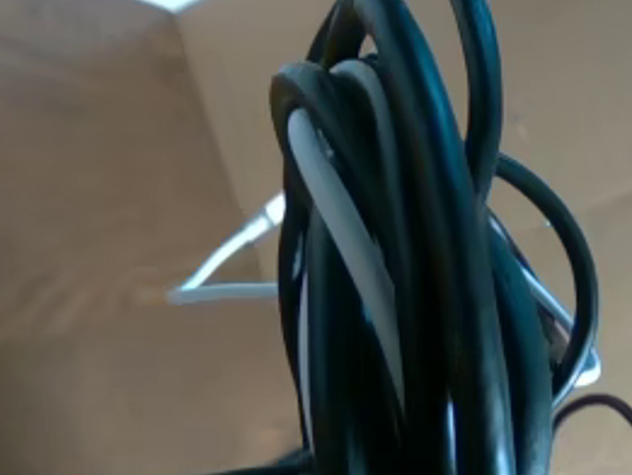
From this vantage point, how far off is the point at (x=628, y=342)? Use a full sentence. The scene depth at the point at (x=628, y=342) is 82.1 cm.
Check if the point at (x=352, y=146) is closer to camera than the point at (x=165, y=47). Yes
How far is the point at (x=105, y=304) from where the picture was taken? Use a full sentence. In camera coordinates, the point at (x=105, y=304) has a depth of 72.4 cm.
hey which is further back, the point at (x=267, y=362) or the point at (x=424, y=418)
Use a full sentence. Between the point at (x=267, y=362) and the point at (x=424, y=418), the one lying at greater depth is the point at (x=267, y=362).
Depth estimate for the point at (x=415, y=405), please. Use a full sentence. The point at (x=415, y=405) appears at a camera distance of 7.8 cm.
